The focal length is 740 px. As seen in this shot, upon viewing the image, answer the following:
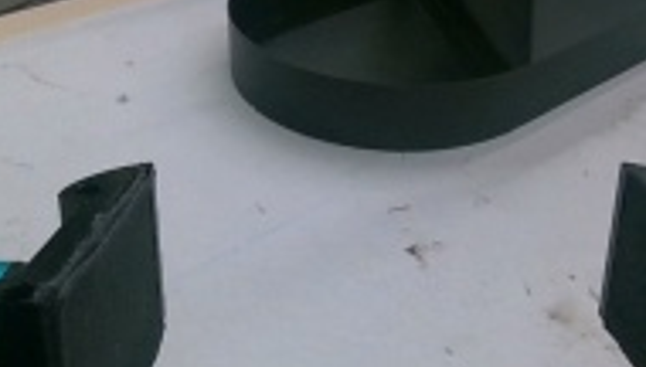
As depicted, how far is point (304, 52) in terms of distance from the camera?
14.40 inches

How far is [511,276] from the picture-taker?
0.238 metres

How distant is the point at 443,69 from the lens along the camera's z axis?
353 millimetres

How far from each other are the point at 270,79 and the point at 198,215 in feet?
0.231

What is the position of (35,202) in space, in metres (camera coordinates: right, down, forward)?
(-0.104, 0.007, 0.266)

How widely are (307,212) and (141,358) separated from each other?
169mm

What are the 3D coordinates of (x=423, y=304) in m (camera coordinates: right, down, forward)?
(0.031, 0.037, 0.228)

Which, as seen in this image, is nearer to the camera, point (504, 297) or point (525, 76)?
point (504, 297)

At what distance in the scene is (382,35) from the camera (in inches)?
15.03

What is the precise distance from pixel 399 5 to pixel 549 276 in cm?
22.0

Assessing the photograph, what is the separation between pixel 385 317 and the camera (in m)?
0.223

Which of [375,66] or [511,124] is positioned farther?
[375,66]

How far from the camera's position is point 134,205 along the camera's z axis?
9.5 cm

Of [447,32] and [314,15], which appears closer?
[447,32]

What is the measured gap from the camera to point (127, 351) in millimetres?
91

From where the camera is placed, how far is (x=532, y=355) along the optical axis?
0.212 metres

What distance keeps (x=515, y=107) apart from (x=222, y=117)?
0.400ft

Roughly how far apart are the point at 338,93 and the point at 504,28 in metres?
0.094

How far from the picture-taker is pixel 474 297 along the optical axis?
0.231 meters

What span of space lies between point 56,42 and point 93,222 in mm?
314

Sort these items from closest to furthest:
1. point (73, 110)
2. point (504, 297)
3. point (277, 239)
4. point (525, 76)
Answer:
point (504, 297) → point (277, 239) → point (525, 76) → point (73, 110)

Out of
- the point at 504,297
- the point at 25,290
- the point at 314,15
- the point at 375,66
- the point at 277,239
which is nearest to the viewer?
the point at 25,290

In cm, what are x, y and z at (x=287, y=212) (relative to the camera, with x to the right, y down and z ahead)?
(-1.3, 1.0, 26.3)
